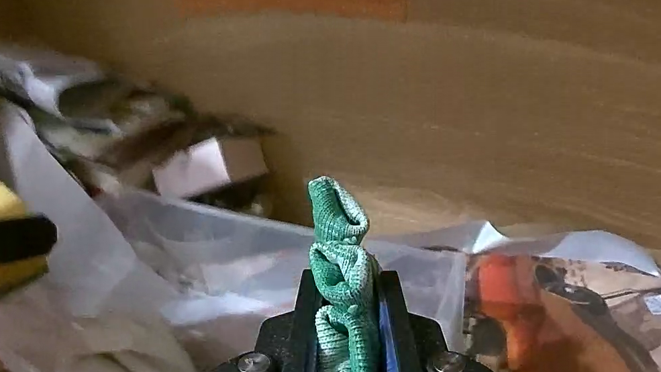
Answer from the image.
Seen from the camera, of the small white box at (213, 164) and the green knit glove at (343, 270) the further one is the small white box.
